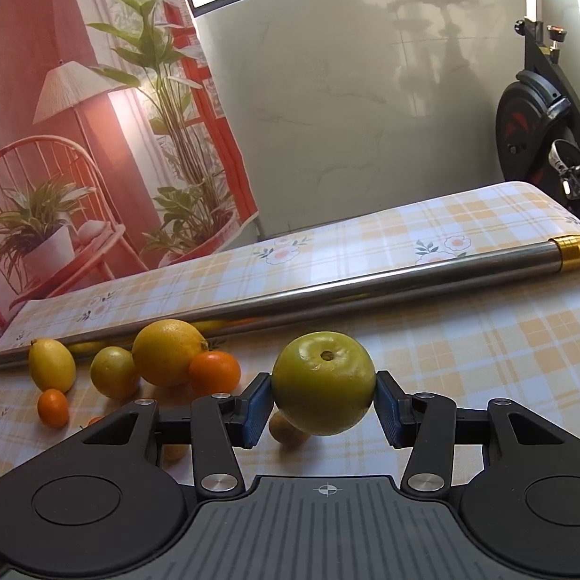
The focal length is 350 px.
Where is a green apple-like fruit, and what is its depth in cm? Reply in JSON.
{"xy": [322, 375], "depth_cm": 12.1}
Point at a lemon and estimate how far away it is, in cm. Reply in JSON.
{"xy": [165, 347], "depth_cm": 24.2}
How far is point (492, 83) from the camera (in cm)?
104.7
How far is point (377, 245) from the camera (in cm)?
35.4
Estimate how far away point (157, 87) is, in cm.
77.2
